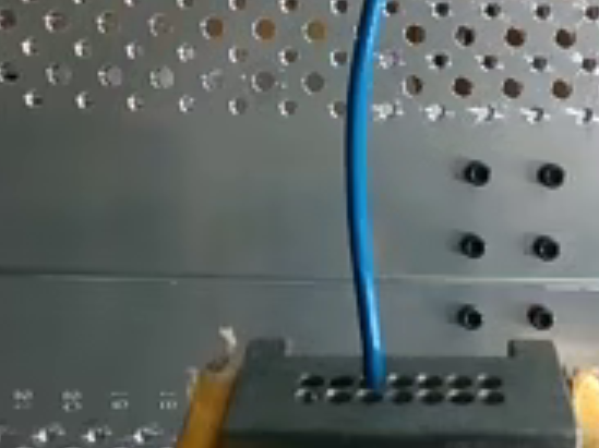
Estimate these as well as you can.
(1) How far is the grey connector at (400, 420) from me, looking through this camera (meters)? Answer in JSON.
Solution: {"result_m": 0.112}
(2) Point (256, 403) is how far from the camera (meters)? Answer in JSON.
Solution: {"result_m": 0.117}
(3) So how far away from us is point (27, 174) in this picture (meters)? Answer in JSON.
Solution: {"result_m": 0.409}
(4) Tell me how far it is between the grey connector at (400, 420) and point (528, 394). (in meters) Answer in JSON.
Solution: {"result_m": 0.016}
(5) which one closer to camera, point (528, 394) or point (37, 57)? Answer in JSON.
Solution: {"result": "point (528, 394)"}
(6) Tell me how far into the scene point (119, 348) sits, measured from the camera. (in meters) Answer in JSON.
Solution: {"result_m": 0.418}
